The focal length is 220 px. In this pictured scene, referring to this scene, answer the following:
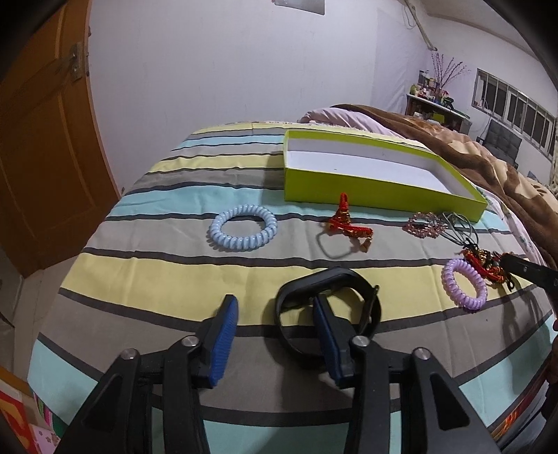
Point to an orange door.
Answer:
[38, 147]

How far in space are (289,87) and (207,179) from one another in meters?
1.33

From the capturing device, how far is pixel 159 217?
0.19 meters

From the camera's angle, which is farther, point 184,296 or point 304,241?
point 304,241

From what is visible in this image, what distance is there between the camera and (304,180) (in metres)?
0.19

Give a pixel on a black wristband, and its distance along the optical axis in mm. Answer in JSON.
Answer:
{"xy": [311, 285], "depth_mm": 122}

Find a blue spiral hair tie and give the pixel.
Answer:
(243, 232)

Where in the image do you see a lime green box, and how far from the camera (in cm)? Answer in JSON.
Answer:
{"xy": [366, 182], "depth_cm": 18.3}

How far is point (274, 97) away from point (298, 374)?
1462mm

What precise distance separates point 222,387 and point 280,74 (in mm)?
1502

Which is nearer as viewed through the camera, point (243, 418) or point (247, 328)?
point (243, 418)

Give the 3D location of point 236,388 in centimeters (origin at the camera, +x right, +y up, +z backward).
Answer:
(-2.0, -7.3, -8.9)

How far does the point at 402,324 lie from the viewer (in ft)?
0.38

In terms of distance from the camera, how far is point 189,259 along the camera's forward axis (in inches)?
5.98

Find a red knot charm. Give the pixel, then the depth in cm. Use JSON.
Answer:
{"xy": [347, 224], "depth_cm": 17.2}

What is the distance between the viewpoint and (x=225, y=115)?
3.588ft

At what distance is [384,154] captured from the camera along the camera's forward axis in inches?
11.73

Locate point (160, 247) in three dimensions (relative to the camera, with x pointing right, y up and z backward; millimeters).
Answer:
(-96, -3, -159)

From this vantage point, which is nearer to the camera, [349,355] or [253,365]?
[349,355]

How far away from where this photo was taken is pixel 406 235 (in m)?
0.18

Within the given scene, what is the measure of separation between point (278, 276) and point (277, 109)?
140.8 cm

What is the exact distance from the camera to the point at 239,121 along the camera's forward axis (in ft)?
3.81
